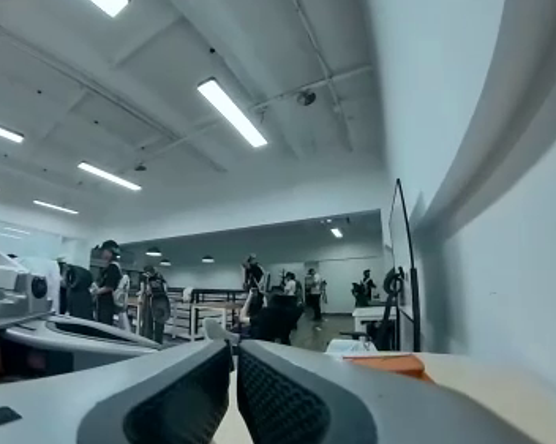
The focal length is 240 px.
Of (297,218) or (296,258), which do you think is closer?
(297,218)

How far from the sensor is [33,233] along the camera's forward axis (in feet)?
12.42

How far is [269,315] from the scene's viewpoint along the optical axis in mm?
2261

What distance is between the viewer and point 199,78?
2.44 metres

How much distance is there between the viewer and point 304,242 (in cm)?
587.3

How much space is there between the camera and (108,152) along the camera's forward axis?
368.1 cm

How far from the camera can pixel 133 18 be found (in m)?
1.55

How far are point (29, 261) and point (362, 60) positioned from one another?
3290 millimetres

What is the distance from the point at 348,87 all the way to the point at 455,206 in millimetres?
1861

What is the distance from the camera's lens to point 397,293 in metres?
1.86

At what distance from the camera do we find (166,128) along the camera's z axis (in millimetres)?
3219

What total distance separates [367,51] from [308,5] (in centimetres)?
78.6

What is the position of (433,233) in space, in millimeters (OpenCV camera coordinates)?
(1280, 93, 1841)

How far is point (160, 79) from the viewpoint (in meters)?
2.36

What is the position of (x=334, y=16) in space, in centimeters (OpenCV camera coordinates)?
(56.5, -178.7, 171.7)

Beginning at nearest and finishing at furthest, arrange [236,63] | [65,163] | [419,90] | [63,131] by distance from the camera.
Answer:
[419,90] < [236,63] < [63,131] < [65,163]

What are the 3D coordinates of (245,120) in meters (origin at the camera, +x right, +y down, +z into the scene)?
(-0.332, -1.111, 2.465)

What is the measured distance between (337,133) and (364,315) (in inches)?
99.91

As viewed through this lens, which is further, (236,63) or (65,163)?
(65,163)

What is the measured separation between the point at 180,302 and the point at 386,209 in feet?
12.81

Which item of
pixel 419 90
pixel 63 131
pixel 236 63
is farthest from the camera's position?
pixel 63 131

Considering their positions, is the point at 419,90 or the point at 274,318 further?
the point at 274,318

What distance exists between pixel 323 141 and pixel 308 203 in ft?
3.30
